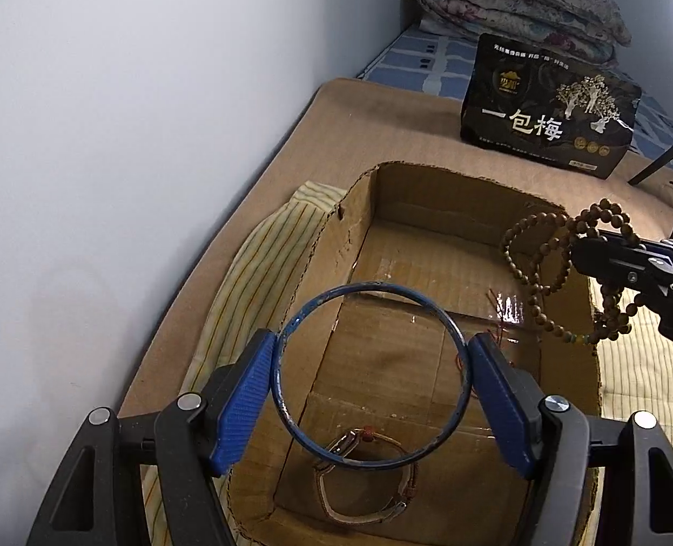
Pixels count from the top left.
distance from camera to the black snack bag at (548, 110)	307 mm
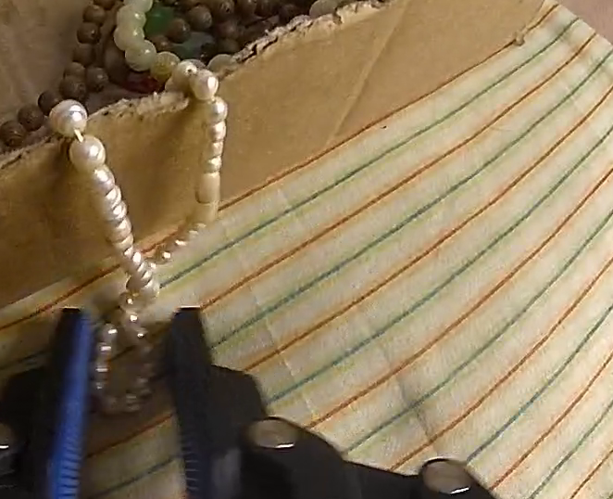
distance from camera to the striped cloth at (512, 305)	138 mm
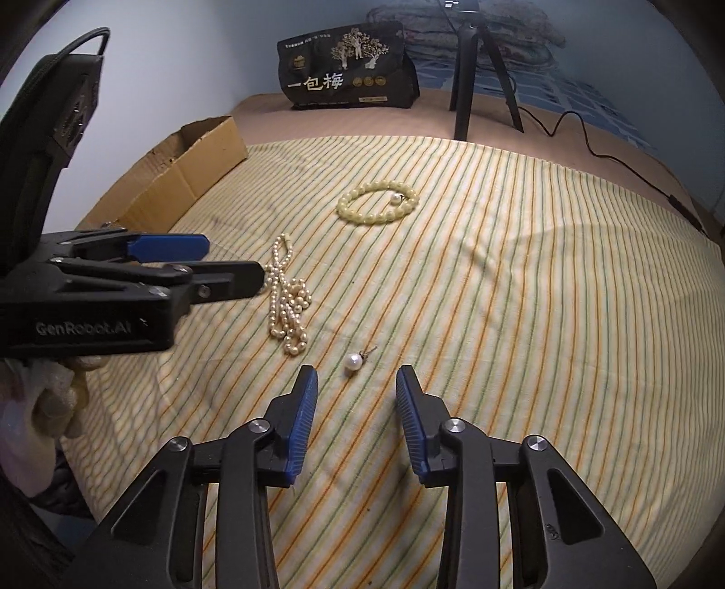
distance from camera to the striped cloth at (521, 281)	146 mm
